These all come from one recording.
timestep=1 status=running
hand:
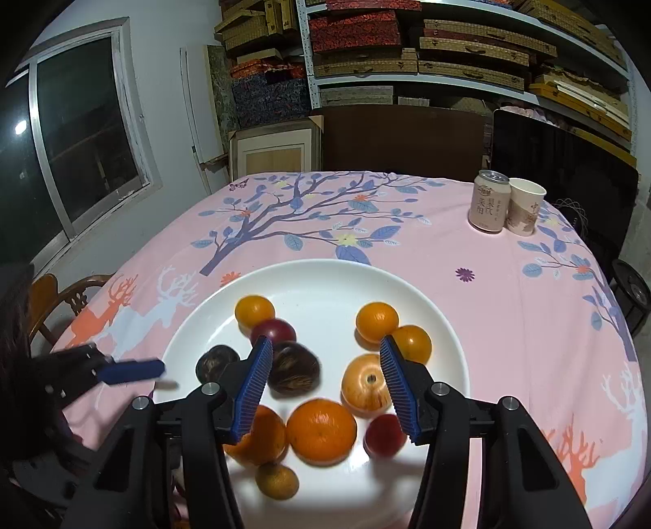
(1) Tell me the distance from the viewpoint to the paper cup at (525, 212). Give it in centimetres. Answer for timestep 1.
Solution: 29.7
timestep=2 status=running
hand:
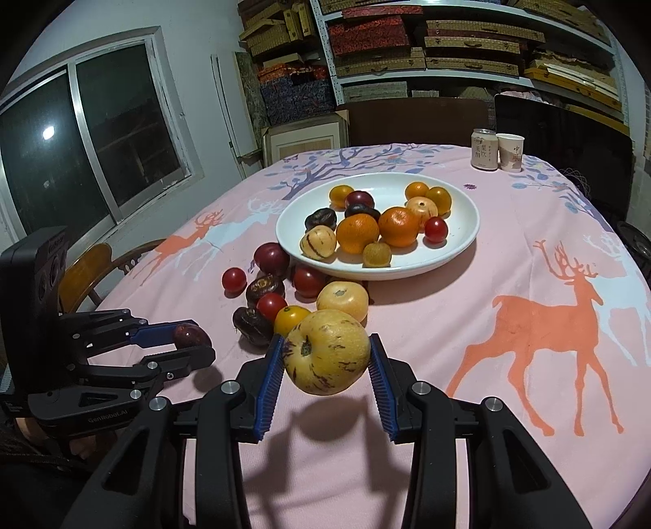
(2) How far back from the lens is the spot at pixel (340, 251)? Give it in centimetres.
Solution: 28.4
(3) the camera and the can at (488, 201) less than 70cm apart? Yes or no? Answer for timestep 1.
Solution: yes
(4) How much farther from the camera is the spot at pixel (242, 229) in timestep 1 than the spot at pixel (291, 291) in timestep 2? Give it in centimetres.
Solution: 15.4
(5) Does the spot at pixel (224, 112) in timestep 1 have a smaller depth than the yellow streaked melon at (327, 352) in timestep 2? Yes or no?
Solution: no
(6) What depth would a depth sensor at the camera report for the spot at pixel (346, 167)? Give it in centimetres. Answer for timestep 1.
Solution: 123.8
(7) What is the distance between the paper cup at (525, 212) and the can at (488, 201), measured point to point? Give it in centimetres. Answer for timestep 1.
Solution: 7.3
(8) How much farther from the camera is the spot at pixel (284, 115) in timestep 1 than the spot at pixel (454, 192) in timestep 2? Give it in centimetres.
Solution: 96.5
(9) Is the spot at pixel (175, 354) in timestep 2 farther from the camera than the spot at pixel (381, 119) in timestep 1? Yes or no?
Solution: no
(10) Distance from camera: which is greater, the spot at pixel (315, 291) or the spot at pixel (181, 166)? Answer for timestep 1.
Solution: spot at pixel (181, 166)
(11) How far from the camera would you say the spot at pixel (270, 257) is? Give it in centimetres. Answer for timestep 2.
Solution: 26.7
